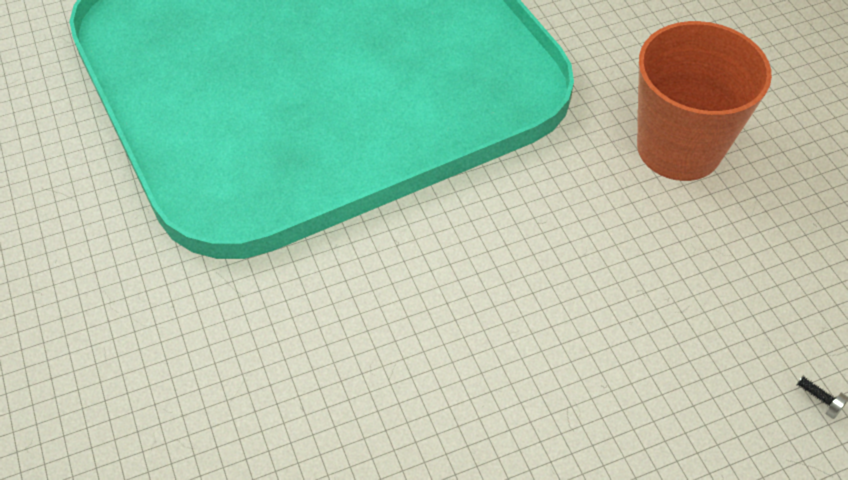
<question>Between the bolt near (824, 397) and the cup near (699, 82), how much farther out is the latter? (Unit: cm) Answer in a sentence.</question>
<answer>The cup near (699, 82) sits deeper in the scene than the bolt near (824, 397), by 10.8 centimetres.</answer>
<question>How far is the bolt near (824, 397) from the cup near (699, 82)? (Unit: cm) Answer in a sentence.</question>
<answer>The straight-line distance between the bolt near (824, 397) and the cup near (699, 82) is 22.6 centimetres.</answer>
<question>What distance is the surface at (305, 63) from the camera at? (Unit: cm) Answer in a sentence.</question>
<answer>From where the picture was taken, the surface at (305, 63) is about 73.5 centimetres away.</answer>
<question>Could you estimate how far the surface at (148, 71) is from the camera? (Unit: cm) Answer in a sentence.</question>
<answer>From where the picture was taken, the surface at (148, 71) is about 73.0 centimetres away.</answer>
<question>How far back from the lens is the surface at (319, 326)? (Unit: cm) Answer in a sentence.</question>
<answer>In this image, the depth of the surface at (319, 326) is roughly 61.0 centimetres.</answer>
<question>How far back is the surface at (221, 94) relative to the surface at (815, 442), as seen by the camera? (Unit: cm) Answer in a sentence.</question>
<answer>Relative to the camera, the surface at (221, 94) is deeper than the surface at (815, 442) by 15.0 centimetres.</answer>
